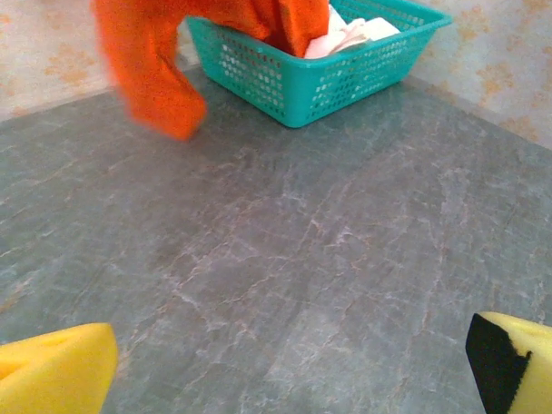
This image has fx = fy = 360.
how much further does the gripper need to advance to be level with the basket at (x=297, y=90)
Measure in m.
0.346 m.

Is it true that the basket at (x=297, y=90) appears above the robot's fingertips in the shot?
Yes.

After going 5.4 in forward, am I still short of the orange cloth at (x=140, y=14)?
Yes.

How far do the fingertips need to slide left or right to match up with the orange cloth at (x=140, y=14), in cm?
Left: 12.3 cm.

